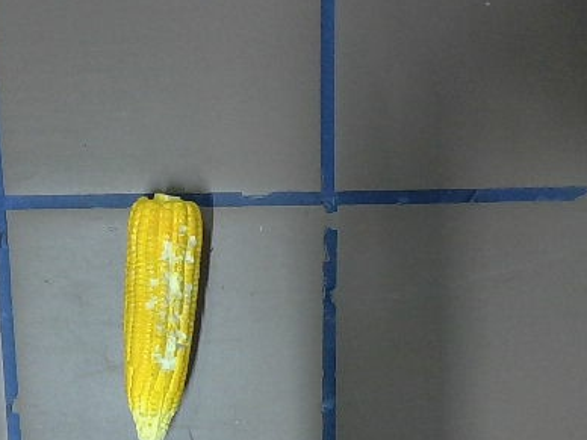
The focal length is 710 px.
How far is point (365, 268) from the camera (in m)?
0.510
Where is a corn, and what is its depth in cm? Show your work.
Location: (164, 315)
Endpoints: (122, 319), (195, 324)
Size in the image = √((195 − 122)² + (324 − 319)²) = 73 px
Real size ≈ 4.9 cm
Distance = focal length × real size / size in the image = 710 × 4.9 / 73 = 47.7 cm
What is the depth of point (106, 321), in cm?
51.9
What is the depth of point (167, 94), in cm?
48.7
